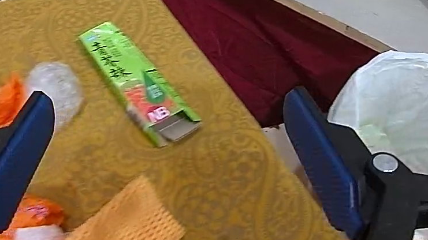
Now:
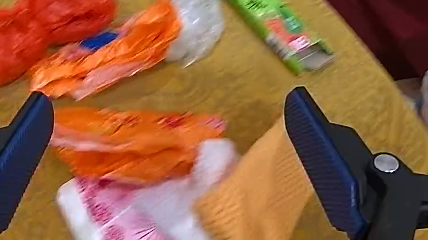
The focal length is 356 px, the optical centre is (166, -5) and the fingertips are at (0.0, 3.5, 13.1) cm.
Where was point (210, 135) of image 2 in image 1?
[27, 223]
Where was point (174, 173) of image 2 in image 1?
out of view
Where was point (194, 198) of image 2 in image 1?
out of view
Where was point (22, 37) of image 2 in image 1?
out of view
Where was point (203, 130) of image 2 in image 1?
[23, 217]
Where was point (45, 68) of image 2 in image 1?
out of view
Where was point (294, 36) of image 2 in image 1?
[153, 106]
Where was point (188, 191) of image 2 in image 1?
out of view
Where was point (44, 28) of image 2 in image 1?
out of view
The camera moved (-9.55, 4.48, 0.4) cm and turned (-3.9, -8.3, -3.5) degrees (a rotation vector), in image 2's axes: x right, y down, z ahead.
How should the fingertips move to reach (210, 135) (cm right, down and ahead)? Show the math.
Same point in image 1: (27, 223)
Lens distortion: too large to triangulate
Depth ~ 19.8 cm
Right of the camera ~ 2.6 cm
Down from the camera ~ 8.3 cm
Offset = (right, down, depth) - fingertips = (2.6, 8.3, 19.8) - (0.0, 3.5, 13.1) = (2.6, 4.8, 6.7) cm
Would the fingertips close on that exact spot? no
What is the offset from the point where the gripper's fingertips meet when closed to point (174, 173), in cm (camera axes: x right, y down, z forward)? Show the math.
Same point in image 1: out of view, so can't triangulate
Depth ~ 18.7 cm
Right of the camera ~ 0.4 cm
Down from the camera ~ 10.3 cm
Offset = (right, down, depth) - fingertips = (0.4, 10.3, 18.7) - (0.0, 3.5, 13.1) = (0.4, 6.8, 5.6) cm
Would the fingertips close on that exact spot? no
